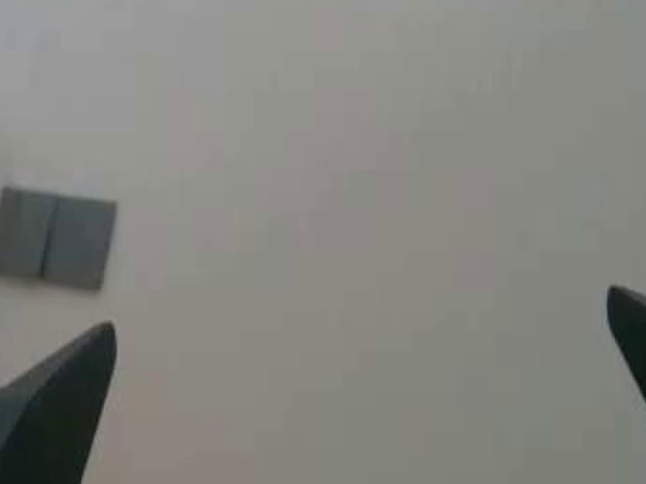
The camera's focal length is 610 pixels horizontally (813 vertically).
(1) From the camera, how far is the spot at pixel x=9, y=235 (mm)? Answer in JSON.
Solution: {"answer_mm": 827}
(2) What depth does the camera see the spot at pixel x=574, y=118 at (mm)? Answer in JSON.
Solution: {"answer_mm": 716}
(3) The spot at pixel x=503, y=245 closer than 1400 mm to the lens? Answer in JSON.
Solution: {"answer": true}
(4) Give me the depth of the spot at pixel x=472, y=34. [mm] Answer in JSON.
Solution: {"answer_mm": 764}
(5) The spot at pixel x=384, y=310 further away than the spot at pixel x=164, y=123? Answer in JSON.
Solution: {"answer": false}
